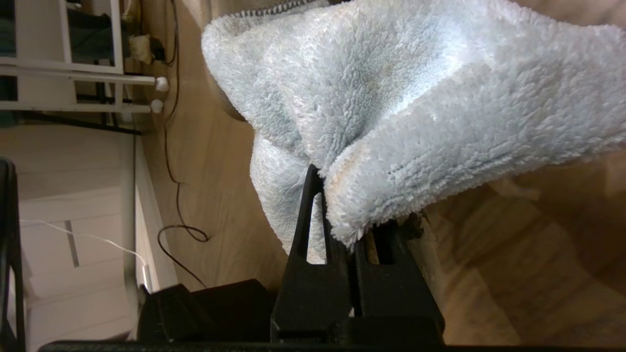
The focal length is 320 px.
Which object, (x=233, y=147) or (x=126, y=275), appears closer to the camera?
(x=233, y=147)

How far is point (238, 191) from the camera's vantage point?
0.685m

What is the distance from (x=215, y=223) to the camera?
819 mm

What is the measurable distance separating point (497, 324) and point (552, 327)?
0.043 m

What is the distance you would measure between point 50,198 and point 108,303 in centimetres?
93.7

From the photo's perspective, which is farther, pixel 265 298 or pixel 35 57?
pixel 35 57

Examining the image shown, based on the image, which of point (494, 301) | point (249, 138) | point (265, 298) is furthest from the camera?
point (249, 138)

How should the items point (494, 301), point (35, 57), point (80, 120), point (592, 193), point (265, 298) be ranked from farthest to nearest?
point (80, 120) > point (35, 57) > point (265, 298) > point (494, 301) > point (592, 193)

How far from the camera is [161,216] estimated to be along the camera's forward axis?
1.399 m

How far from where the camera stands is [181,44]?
37.38 inches

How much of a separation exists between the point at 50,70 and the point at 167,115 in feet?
1.139

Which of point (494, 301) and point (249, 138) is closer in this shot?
point (494, 301)

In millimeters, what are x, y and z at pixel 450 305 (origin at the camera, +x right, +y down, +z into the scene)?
(133, 127, 308)

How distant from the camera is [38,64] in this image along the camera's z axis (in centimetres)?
91.2

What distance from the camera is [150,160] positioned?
1.500m

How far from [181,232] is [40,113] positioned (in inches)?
36.84

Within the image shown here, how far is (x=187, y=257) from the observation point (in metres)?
1.088

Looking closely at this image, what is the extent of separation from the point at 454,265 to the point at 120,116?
73.11 inches

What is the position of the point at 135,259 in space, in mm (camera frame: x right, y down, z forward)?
(-1303, 598, 2243)

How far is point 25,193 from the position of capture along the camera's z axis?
1613 mm

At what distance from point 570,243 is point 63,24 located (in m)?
1.383

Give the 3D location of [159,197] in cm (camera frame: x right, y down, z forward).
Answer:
(-70.6, 9.1, 140.6)

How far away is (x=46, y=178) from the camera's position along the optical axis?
1.637 meters
